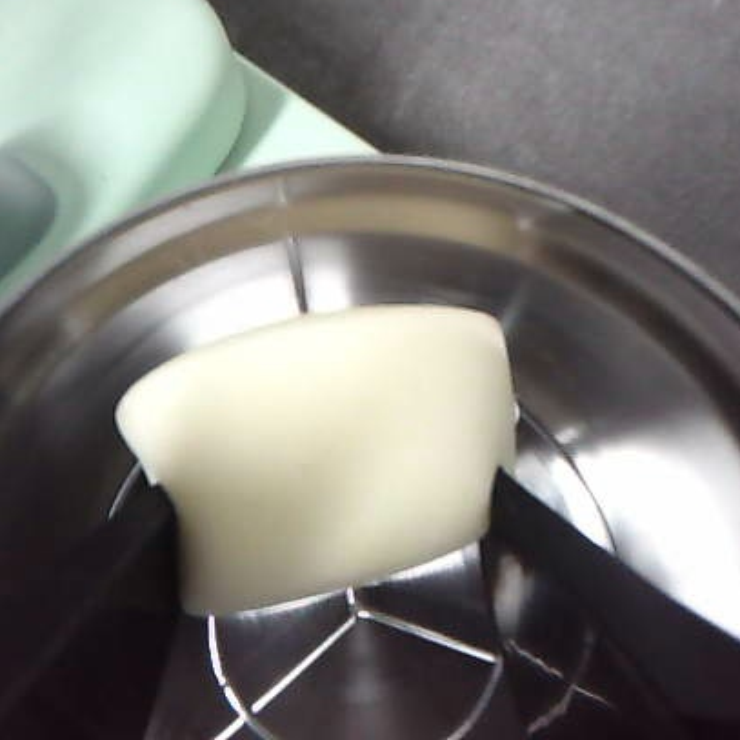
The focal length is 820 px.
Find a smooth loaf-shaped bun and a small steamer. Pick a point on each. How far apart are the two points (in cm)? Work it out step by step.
Smooth loaf-shaped bun: at (317, 440), depth ≈ 10.8 cm
Small steamer: at (680, 415), depth ≈ 12.4 cm
Gap across the image ≈ 5.5 cm
Depth gap = 12.4 − 10.8 = 1.6 cm
Total distance = √(gap across the image² + depth gap²) = √(5.5² + 1.6²) = 5.7 cm
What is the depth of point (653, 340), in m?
0.123
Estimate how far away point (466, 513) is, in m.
0.110
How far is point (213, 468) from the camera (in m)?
0.109
